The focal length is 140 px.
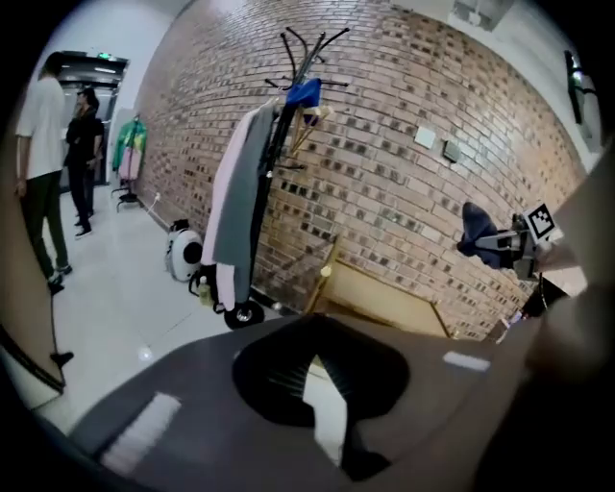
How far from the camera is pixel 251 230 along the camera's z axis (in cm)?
68.5

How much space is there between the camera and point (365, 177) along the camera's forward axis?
65.5cm

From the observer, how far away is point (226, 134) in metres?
0.778

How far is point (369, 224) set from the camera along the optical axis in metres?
0.720

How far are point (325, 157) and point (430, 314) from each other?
97.4cm

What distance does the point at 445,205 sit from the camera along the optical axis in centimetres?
56.7

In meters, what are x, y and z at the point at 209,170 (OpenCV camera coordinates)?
(-0.777, -0.564, 0.906)

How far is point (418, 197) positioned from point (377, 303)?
541mm

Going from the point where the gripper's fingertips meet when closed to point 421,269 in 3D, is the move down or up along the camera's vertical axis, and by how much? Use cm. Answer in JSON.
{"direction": "down", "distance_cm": 8.7}

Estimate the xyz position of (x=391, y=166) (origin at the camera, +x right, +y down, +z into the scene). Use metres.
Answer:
(0.386, -0.375, 0.601)

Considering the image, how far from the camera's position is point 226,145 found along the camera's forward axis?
31.68 inches

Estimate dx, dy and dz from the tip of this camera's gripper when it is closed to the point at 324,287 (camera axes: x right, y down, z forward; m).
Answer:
(0.042, 0.113, 0.436)

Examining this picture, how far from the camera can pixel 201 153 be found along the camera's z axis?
2.906 feet

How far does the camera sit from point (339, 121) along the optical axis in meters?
0.600

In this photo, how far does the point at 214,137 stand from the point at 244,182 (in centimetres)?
90.3

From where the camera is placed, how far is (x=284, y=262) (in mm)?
948

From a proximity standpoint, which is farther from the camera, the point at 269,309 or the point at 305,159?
the point at 269,309

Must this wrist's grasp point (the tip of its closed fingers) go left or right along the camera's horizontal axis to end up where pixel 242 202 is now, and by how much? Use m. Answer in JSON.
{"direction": "left", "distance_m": 0.212}

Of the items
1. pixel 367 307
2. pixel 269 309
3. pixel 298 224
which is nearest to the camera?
pixel 367 307

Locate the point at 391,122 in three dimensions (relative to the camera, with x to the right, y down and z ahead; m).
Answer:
(0.387, -0.591, 0.528)

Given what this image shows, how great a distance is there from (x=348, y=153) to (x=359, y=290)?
65.6cm

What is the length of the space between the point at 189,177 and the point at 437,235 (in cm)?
184.4

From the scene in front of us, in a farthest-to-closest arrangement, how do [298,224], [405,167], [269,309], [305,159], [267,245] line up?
[269,309] > [267,245] > [298,224] > [305,159] > [405,167]

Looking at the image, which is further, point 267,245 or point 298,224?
point 267,245

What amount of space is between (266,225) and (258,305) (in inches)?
26.09

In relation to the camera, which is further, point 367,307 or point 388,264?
point 388,264

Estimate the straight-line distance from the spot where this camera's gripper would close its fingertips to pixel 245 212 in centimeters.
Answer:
40.7
